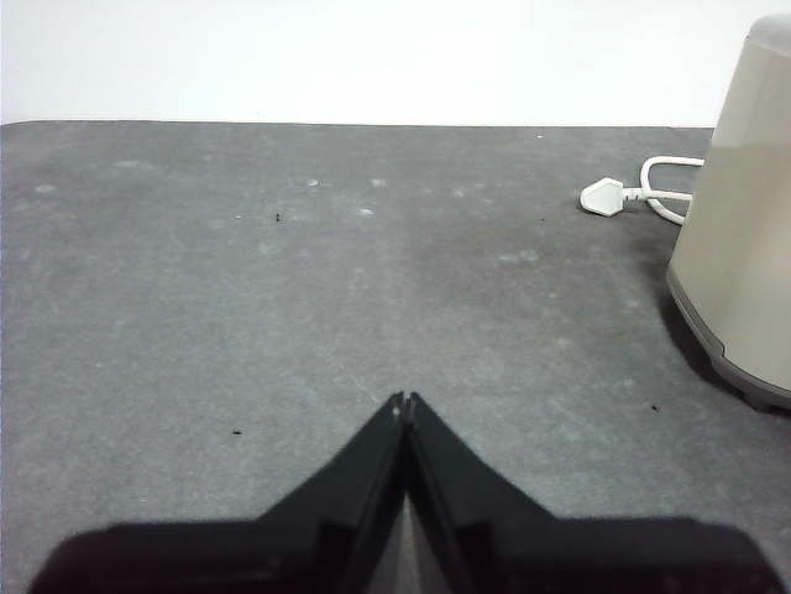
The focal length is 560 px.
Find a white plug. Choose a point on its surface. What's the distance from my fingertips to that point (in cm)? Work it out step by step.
Where the fingertips would meet: pixel (404, 411), depth ≈ 13.3 cm
White plug: pixel (606, 197), depth ≈ 50.4 cm
Ahead = object depth - fingertip depth = 50.4 - 13.3 = 37.1 cm
Right of the fingertips ≈ 18.0 cm
Down from the fingertips ≈ -11.7 cm
Straight-line distance = √(ahead² + right² + down²) = √(37.1² + 18.0² + (-11.7)²) = 42.9 cm
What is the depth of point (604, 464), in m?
0.27
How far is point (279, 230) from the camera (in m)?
0.46
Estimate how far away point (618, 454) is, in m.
0.27
